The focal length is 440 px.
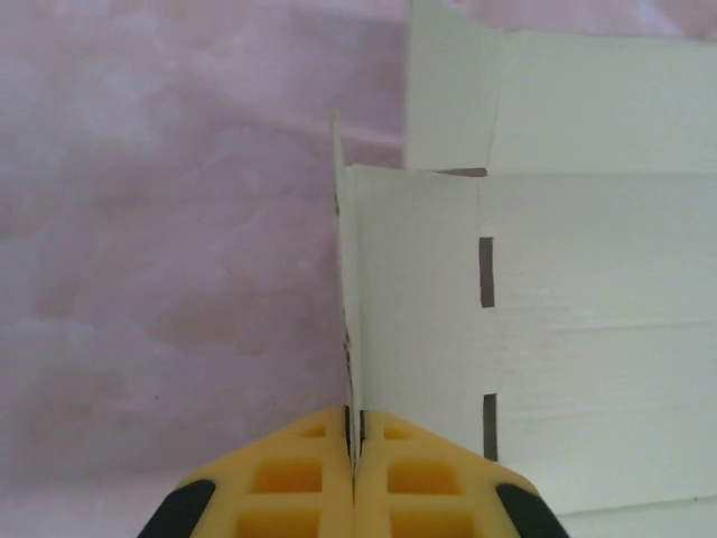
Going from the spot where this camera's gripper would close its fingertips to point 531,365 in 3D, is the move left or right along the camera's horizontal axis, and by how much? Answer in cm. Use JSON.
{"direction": "right", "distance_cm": 5.6}

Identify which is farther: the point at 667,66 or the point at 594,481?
the point at 667,66

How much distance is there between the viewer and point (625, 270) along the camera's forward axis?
146 millimetres

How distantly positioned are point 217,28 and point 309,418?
137 mm

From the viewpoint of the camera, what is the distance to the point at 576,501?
5.23 inches

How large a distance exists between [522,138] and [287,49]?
87 millimetres

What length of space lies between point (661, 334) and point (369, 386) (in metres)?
0.098

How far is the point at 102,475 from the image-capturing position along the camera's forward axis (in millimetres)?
123

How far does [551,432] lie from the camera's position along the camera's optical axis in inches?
5.35

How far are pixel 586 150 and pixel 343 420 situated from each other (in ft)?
0.423

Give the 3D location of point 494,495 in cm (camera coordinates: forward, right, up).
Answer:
(5.9, 1.9, -3.0)

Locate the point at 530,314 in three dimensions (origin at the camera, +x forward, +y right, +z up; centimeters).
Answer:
(14.1, 5.8, -1.3)

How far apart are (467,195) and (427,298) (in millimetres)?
38

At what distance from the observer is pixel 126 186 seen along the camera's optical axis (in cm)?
13.9

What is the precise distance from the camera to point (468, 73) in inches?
6.03

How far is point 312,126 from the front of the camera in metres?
0.149

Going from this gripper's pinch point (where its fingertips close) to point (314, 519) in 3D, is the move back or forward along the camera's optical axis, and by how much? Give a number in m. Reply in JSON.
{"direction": "back", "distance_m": 0.037}

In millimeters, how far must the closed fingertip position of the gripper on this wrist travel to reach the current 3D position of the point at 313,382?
42

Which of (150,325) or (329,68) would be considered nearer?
(150,325)

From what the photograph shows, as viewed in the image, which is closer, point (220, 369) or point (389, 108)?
point (220, 369)

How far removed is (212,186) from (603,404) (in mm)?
143

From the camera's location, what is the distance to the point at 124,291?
0.133 metres

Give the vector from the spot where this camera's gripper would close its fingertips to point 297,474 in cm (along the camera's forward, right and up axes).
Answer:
(-2.3, -0.9, 0.2)

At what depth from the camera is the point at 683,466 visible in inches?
5.40

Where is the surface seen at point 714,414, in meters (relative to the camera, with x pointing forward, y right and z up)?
(0.141, 0.117, -0.046)
